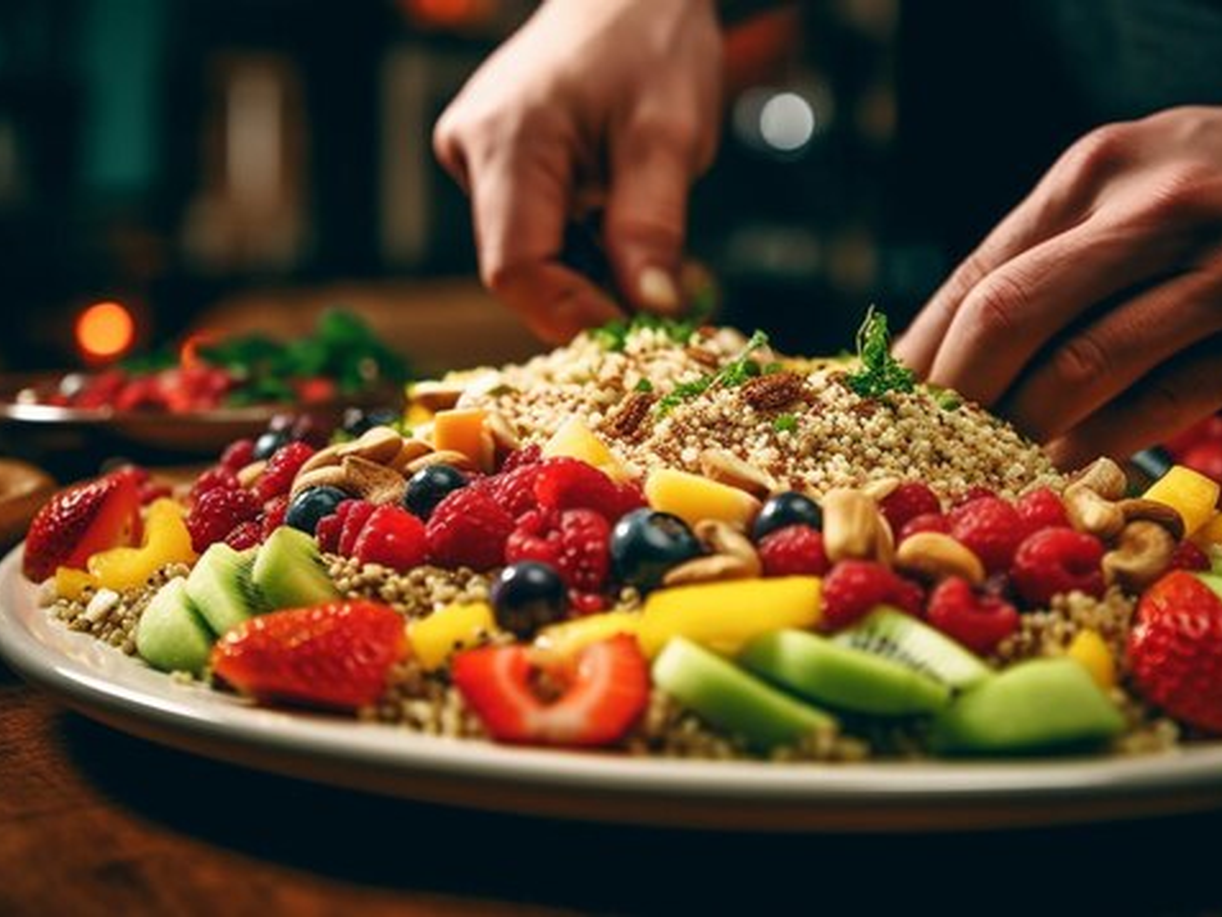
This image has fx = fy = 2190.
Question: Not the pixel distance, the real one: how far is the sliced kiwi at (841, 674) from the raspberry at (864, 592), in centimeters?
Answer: 3.1 cm

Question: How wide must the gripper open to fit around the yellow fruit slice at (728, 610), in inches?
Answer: 0.6 in

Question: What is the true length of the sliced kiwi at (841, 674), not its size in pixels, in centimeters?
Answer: 4.0 cm

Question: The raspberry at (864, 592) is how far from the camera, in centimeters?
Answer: 44.1 cm

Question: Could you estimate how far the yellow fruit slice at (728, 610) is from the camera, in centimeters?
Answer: 43.4 cm

